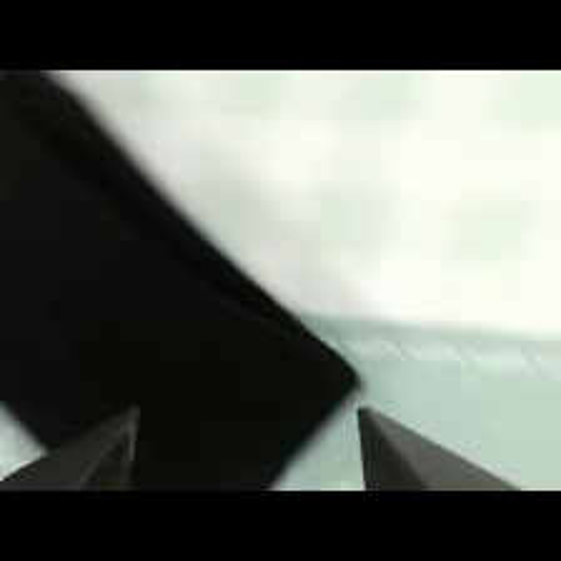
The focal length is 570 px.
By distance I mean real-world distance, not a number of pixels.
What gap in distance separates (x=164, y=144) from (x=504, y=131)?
20.0 cm

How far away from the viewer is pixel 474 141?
314mm

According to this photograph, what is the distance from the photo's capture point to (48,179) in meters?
0.373

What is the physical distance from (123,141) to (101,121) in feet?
0.066

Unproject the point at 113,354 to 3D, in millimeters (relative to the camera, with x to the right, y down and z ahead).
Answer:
(-85, 28, 378)

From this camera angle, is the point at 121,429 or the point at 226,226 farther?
the point at 226,226

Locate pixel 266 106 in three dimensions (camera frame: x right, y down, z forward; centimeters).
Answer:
(1.4, -12.3, 34.4)

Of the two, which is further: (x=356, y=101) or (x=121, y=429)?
(x=356, y=101)

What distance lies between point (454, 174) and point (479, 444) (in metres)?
0.161

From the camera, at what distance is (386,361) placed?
0.353 metres

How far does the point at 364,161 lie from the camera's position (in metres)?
0.334

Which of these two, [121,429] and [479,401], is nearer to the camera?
[121,429]

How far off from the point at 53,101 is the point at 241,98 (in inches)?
4.92

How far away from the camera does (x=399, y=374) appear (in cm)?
35.3

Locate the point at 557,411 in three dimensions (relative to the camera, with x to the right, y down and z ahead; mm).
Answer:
(179, 57, 329)

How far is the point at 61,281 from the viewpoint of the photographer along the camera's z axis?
376mm

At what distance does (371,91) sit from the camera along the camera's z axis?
12.80 inches

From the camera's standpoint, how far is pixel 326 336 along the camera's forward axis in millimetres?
362

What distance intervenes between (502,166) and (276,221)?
13.0cm

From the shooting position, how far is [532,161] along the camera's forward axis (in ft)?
1.011

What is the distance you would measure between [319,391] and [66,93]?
254 millimetres
